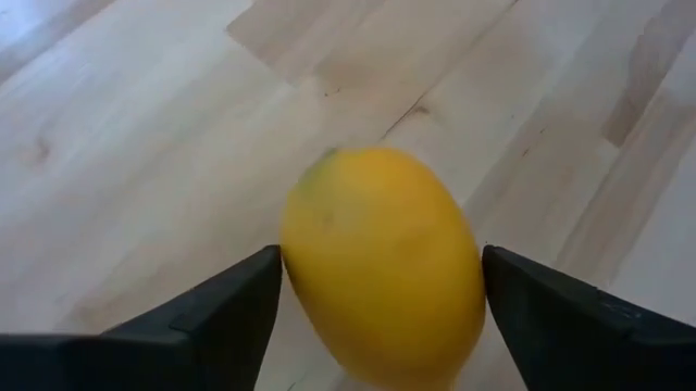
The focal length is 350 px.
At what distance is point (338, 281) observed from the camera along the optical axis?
0.092m

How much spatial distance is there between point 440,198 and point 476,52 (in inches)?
4.12

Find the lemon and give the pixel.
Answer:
(381, 261)

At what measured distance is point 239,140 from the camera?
14.5cm

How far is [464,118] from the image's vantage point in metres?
0.160

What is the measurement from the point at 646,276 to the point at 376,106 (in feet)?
0.454

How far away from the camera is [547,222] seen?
15.2cm

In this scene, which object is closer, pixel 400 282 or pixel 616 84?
pixel 400 282

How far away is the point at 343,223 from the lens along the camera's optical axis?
0.092 m

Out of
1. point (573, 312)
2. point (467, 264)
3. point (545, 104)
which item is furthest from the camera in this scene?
point (545, 104)

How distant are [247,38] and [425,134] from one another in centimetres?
9.0

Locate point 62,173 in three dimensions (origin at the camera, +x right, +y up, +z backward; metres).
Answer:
(-0.111, 0.010, -0.134)

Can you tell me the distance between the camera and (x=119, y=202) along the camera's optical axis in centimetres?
13.4

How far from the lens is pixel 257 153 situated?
14.5 cm

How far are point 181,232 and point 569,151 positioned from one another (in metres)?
0.172

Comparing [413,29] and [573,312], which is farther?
[413,29]

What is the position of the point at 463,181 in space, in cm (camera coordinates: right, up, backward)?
(4.9, 0.7, -15.2)

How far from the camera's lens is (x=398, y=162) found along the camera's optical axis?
0.102 m
